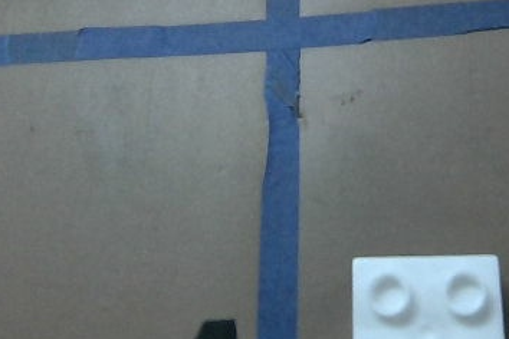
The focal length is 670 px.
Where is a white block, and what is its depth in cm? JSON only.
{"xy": [427, 312], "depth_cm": 14.0}
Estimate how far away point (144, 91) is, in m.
0.190
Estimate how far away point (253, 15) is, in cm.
19.4
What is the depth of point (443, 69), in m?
0.181
